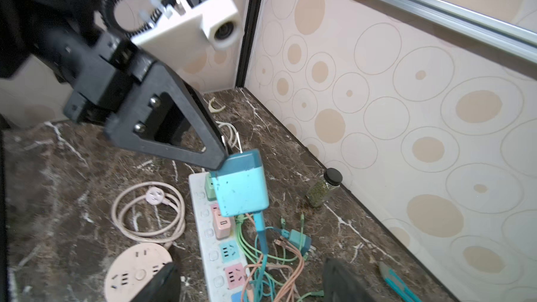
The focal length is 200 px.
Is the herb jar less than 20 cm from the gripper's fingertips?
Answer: No.
